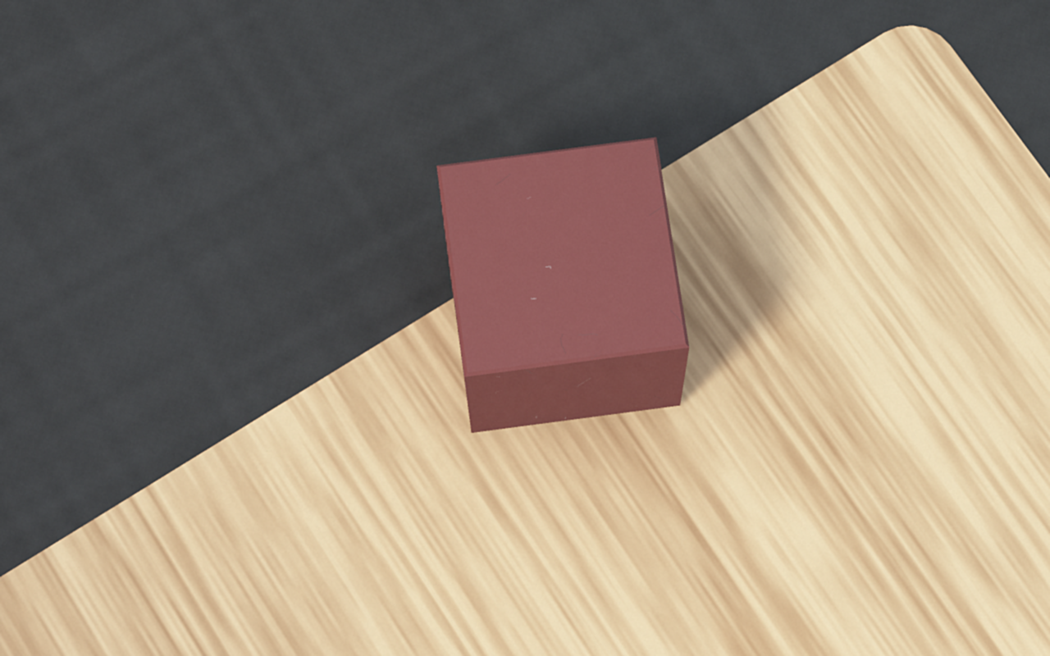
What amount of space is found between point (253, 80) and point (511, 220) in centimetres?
8.0

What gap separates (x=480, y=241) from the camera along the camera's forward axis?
1.665ft

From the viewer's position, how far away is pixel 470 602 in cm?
53.0

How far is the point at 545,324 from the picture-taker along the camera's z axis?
503mm

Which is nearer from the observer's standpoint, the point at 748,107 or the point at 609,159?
the point at 609,159

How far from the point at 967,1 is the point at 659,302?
109 millimetres

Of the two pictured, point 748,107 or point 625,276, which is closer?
point 625,276

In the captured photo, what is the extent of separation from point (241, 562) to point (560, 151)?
100 mm

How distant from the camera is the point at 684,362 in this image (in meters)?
0.511

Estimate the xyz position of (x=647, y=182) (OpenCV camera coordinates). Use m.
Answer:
(0.022, -0.027, 0.511)

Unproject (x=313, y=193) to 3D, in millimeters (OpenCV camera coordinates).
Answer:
(-42, -27, 555)

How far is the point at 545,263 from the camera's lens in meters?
0.506

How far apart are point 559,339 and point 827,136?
0.284 feet

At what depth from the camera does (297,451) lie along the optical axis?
0.539 m

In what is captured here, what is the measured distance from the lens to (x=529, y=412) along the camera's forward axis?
53.0cm

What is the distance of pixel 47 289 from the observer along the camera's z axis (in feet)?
1.802

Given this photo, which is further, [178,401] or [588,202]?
[178,401]
